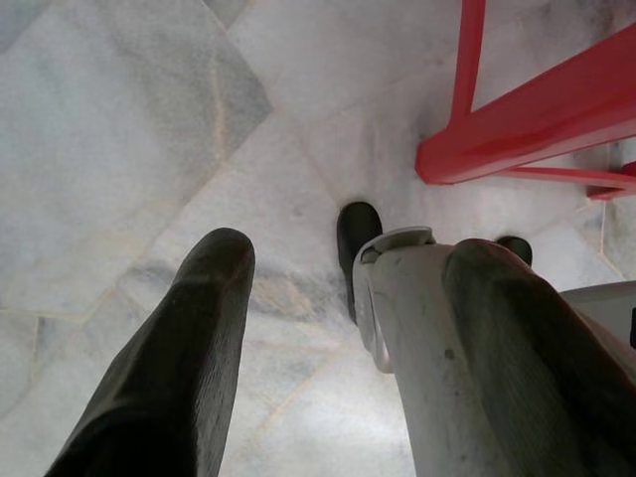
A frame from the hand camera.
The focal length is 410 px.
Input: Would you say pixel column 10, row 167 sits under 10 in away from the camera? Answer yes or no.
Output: No.
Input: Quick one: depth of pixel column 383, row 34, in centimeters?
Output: Approx. 62.3 cm.
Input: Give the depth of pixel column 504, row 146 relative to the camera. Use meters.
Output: Approx. 0.435 m.
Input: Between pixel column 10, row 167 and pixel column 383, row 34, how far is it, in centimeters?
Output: Approx. 63.1 cm.
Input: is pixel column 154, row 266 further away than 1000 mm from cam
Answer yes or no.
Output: No.
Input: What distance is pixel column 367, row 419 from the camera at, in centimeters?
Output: Approx. 68.2 cm.
